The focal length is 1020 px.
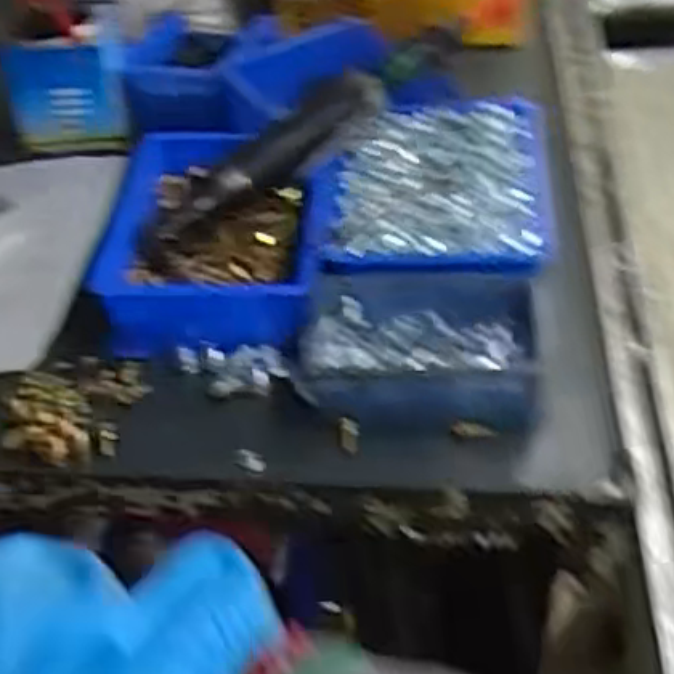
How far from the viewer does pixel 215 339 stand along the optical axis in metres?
0.682

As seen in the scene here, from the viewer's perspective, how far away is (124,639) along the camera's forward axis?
34.6 cm

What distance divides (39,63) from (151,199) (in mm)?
183

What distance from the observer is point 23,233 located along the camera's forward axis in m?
0.817

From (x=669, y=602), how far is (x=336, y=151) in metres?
0.388

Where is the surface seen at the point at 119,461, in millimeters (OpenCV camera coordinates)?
(-135, 77, 625)

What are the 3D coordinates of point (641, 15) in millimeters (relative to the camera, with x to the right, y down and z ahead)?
(325, -345, 1135)

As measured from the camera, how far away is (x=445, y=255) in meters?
0.677

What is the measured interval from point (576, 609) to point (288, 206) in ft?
1.156

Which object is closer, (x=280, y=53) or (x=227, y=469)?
(x=227, y=469)

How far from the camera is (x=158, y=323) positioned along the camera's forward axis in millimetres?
674

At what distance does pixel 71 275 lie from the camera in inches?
31.60

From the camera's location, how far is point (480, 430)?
0.624 meters

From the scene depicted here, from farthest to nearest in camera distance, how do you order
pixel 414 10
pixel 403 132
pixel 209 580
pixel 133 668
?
pixel 414 10 > pixel 403 132 > pixel 209 580 > pixel 133 668

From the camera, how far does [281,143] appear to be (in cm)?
75.3

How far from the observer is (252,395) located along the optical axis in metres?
0.662

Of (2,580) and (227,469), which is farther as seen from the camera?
(227,469)

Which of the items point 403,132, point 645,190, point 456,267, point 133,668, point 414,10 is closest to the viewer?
point 133,668

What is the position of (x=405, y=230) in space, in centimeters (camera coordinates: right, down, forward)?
(4.6, -7.2, 70.2)

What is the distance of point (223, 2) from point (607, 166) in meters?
0.445

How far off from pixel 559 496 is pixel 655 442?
91mm

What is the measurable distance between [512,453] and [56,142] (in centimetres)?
53.1
